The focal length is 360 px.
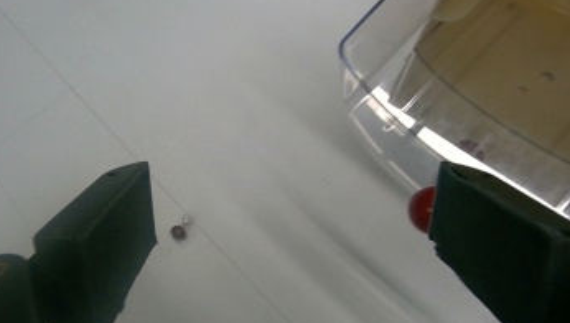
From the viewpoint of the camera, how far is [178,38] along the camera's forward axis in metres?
0.32

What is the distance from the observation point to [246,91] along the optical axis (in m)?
0.30

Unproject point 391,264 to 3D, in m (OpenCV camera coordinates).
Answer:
(0.070, 0.068, 0.241)

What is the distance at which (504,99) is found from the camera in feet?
0.88

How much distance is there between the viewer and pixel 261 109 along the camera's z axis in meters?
0.29

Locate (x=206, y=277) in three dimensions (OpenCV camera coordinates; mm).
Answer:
(-53, 79, 239)

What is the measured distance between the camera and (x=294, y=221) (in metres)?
0.25

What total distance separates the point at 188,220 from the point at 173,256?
0.03m

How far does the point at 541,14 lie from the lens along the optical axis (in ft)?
0.96

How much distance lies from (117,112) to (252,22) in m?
0.14

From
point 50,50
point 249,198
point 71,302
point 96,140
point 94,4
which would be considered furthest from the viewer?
point 94,4

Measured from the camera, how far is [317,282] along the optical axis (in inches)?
9.33

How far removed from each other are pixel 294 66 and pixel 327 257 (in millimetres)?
159

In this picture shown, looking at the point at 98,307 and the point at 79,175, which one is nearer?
the point at 98,307

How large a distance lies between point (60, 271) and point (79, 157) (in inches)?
9.77

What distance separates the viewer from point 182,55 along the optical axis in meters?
0.31

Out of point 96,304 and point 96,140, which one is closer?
point 96,304

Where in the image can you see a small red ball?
(424, 206)
